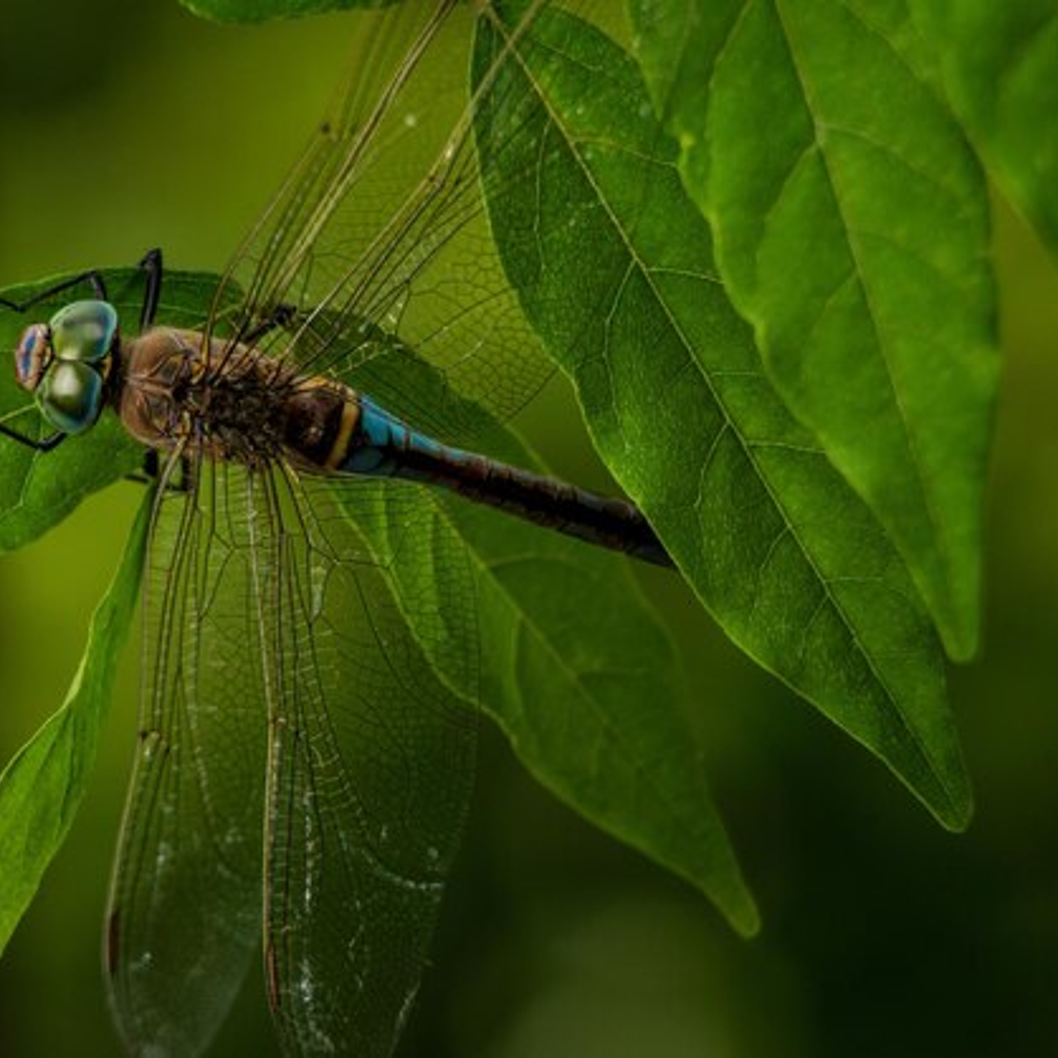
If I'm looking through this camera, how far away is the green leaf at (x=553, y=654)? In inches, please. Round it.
About 8 inches.
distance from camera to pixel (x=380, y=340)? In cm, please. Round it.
About 21 centimetres.
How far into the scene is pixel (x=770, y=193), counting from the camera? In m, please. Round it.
About 0.15 metres.
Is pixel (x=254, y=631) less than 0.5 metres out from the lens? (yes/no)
Yes.
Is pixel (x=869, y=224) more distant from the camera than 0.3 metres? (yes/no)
No.
